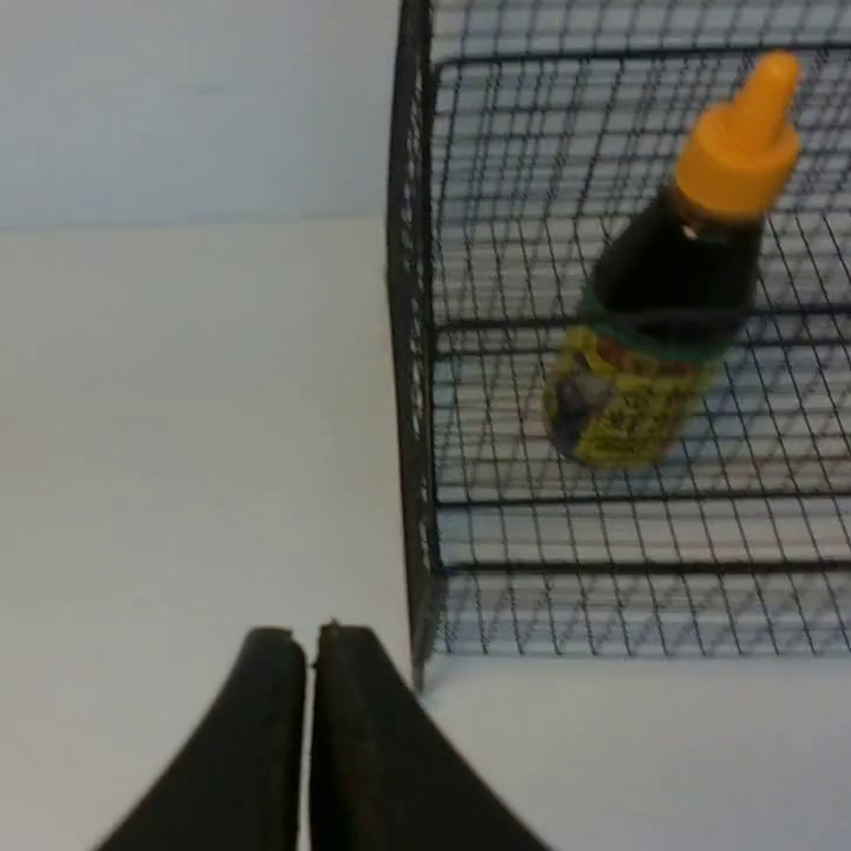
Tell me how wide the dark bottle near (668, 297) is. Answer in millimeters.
around 45 mm
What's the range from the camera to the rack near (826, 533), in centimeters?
around 44.9 cm
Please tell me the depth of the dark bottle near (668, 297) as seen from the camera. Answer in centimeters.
around 34.2 cm
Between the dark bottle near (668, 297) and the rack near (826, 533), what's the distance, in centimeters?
around 17.2 cm
